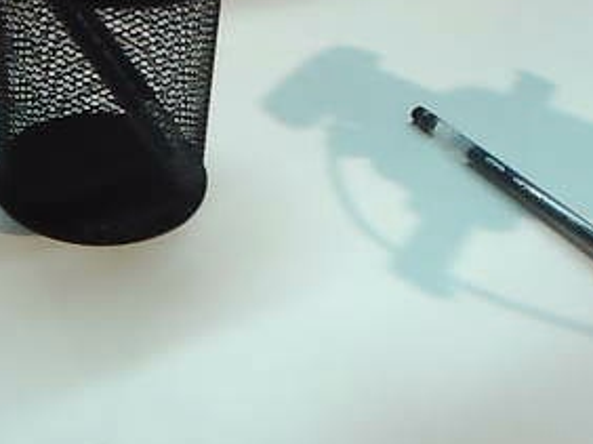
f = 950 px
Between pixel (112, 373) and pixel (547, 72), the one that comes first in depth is pixel (112, 373).
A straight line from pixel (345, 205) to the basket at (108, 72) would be 11.7 cm long.
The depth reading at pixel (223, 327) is 31.2 cm.
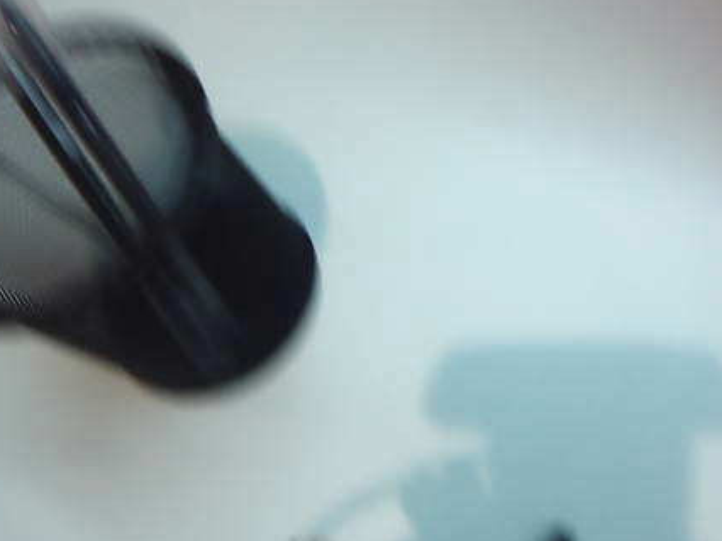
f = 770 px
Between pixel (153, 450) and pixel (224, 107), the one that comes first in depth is pixel (153, 450).
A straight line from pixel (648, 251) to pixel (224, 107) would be 17.5 cm long.
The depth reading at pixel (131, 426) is 27.2 cm.
